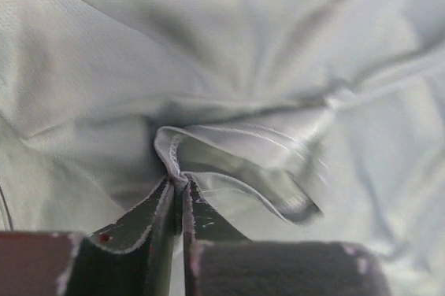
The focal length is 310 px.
Fingertips to the grey t-shirt at column 256, row 57, what's the distance? Answer in cm.
About 8.0 centimeters
